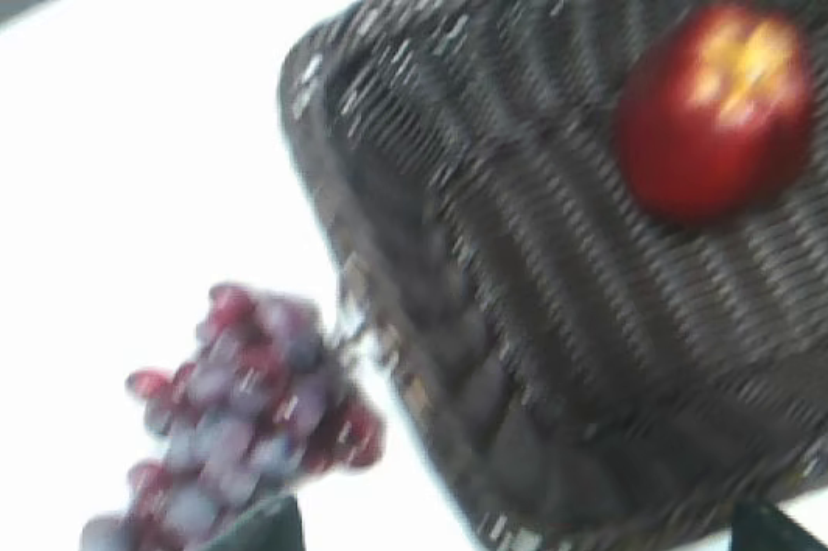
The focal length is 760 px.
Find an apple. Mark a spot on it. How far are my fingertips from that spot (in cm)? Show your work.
Where the fingertips would meet: pixel (510, 549), depth ~ 12.0 cm
Apple: pixel (715, 112), depth ~ 28.3 cm
Forward = object depth - fingertip depth = 28.3 - 12.0 = 16.3 cm
Right of the fingertips ~ 7.8 cm
Down from the fingertips ~ -11.8 cm
Total distance = sqrt(forward**2 + right**2 + down**2) = sqrt(16.3**2 + 7.8**2 + (-11.8)**2) = 21.6 cm
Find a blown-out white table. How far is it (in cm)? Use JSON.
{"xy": [139, 189], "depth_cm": 30.8}
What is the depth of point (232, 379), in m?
0.297
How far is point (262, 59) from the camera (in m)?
0.311
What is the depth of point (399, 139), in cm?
30.5
